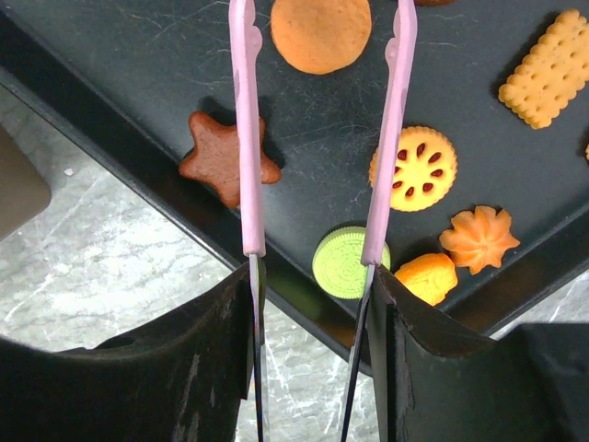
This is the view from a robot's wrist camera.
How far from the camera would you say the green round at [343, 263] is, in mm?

Estimated at 223 millimetres.

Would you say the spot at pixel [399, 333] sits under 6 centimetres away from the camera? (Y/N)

N

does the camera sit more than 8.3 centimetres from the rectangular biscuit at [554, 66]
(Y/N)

Y

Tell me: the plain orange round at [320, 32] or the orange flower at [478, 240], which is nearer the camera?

The plain orange round, by the look of it.

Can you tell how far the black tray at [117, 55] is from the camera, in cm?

Around 18.7 centimetres.

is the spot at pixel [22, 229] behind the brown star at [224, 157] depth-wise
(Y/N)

Y

